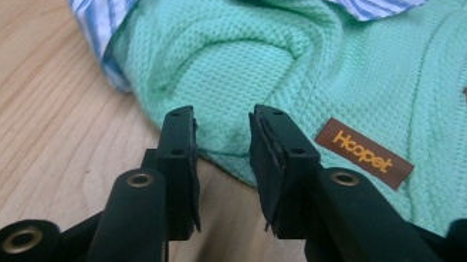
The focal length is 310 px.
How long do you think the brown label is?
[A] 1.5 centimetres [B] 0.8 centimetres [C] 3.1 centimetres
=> [C] 3.1 centimetres
